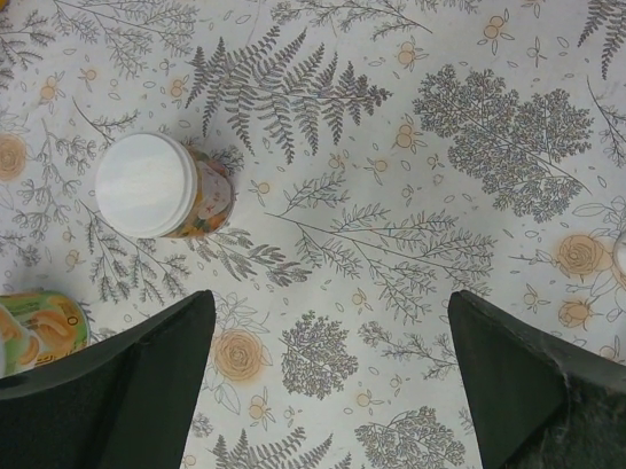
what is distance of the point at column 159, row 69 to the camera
36.2 centimetres
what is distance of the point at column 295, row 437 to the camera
32.8 centimetres
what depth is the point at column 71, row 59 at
37.9 centimetres
